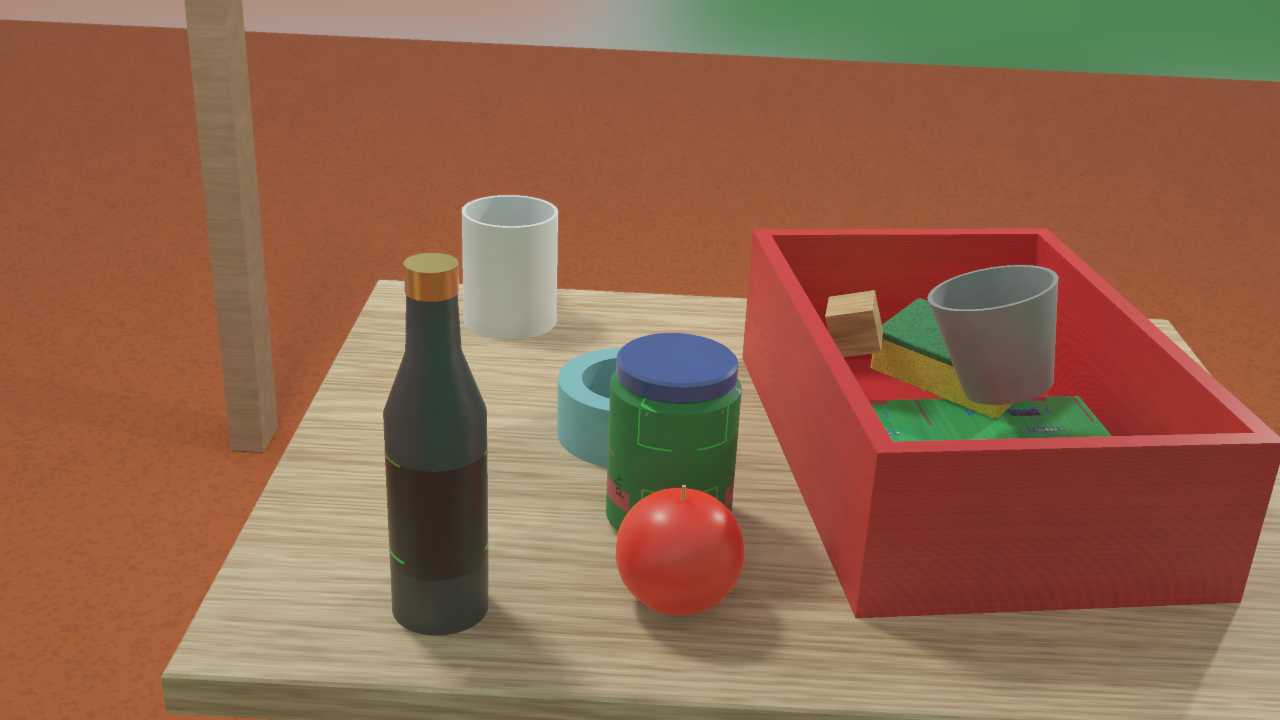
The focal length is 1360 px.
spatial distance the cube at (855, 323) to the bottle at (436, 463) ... 0.374 m.
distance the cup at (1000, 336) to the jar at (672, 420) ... 0.234 m.
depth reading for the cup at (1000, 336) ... 0.917 m.
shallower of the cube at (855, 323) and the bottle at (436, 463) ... The bottle.
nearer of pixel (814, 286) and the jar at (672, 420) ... The jar at (672, 420).
